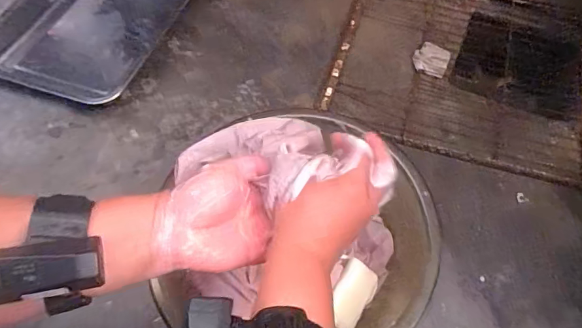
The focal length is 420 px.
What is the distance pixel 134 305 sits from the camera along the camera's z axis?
1.956 feet

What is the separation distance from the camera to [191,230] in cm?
35.2

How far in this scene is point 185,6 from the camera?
0.863 metres

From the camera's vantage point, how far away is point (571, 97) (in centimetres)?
72.9

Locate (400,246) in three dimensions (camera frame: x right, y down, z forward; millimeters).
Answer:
(154, 115, 582)

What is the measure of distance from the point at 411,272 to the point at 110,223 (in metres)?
0.389

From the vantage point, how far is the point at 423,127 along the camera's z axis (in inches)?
28.30

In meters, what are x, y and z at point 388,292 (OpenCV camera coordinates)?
(0.134, 0.175, 0.570)

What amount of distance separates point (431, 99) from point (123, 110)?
541mm

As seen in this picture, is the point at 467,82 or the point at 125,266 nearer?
the point at 125,266

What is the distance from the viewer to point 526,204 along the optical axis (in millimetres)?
645

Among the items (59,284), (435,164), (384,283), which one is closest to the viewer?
(59,284)

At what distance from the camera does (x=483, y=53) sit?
31.55 inches

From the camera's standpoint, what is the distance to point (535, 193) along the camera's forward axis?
64.9 cm

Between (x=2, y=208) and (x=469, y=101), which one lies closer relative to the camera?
(x=2, y=208)

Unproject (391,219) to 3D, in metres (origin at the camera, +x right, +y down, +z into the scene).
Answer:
(0.144, 0.080, 0.597)

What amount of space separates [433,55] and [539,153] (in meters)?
0.260

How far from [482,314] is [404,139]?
0.971 ft

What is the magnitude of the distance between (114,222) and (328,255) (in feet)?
0.551

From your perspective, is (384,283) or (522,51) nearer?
(384,283)

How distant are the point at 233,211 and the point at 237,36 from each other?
21.52 inches

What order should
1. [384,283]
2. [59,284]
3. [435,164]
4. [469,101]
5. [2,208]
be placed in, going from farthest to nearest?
[469,101]
[435,164]
[384,283]
[2,208]
[59,284]

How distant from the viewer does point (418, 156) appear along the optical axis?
2.262ft
